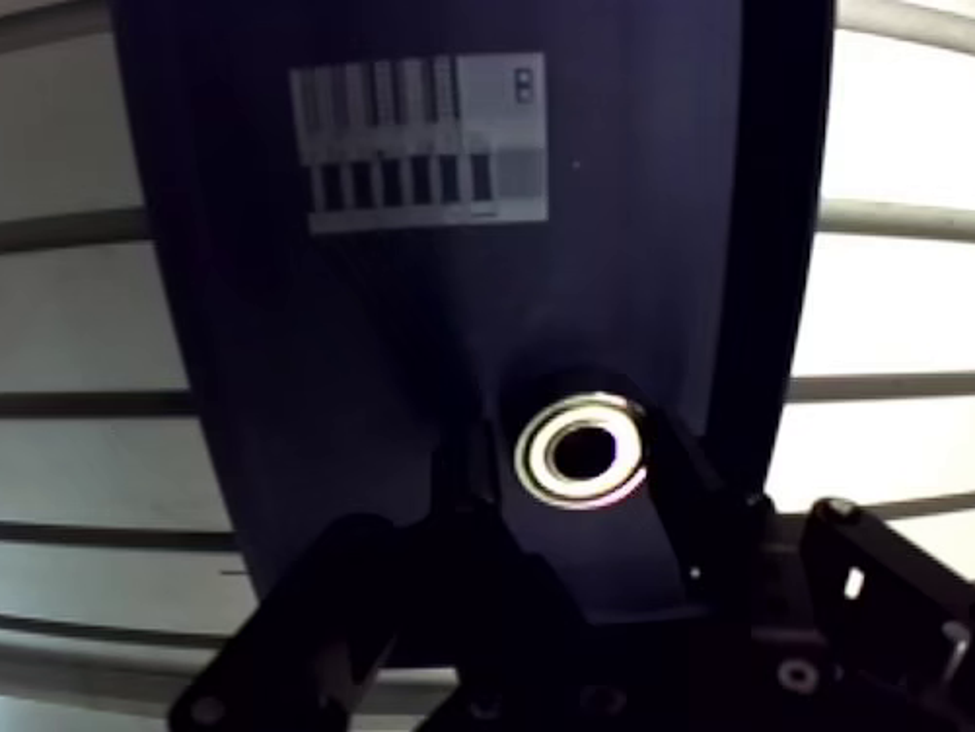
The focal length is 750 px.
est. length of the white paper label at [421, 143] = 51 mm
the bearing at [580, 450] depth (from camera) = 179 mm
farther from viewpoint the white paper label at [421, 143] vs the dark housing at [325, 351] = the dark housing
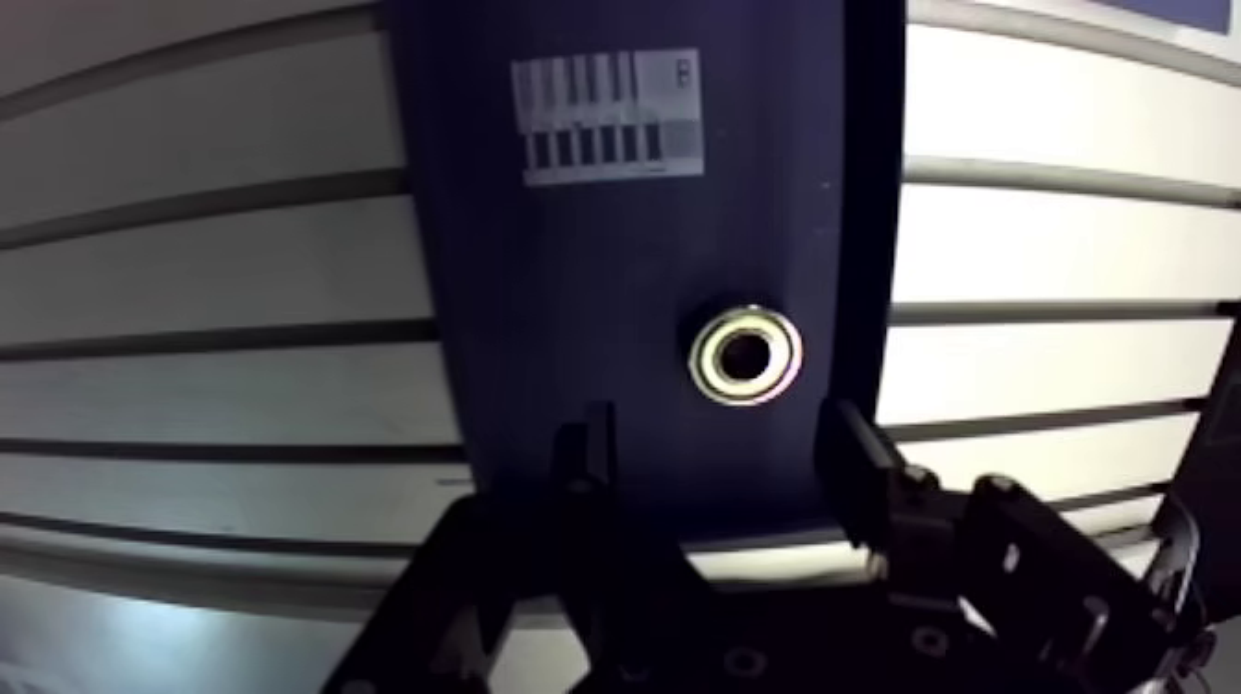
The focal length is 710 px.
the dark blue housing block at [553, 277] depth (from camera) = 208 mm
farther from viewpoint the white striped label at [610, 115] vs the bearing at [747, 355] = the bearing
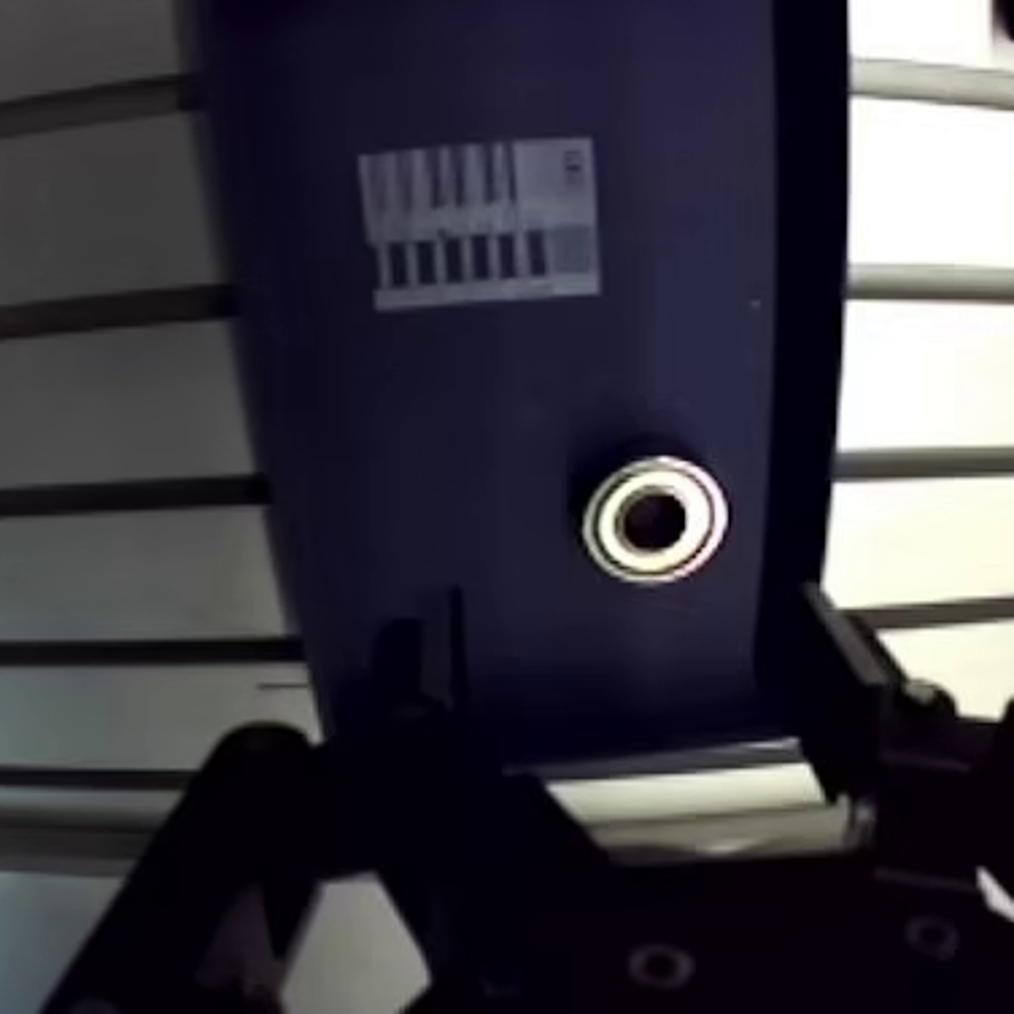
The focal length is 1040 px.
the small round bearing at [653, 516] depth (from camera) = 252 mm
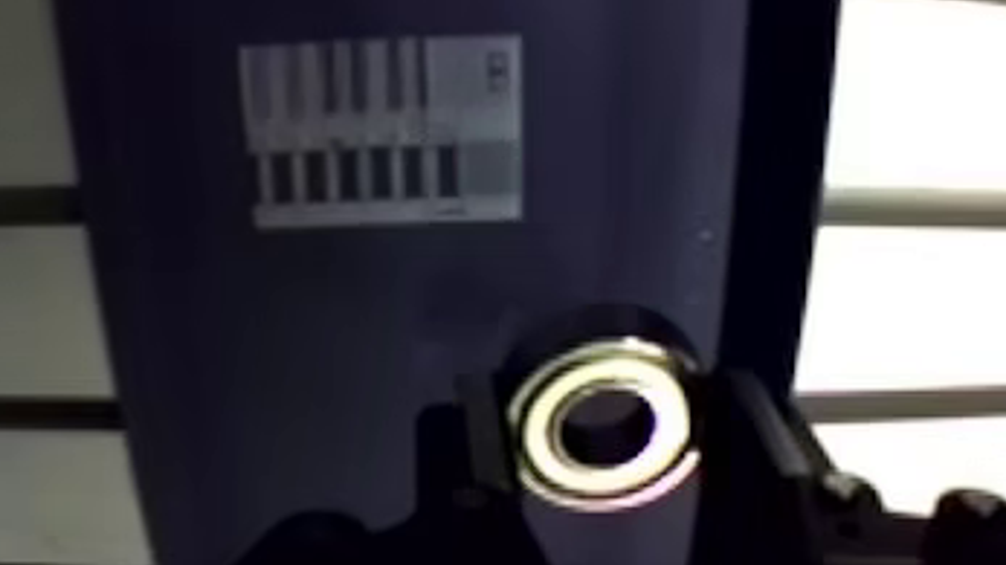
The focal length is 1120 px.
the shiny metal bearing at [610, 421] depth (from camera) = 182 mm
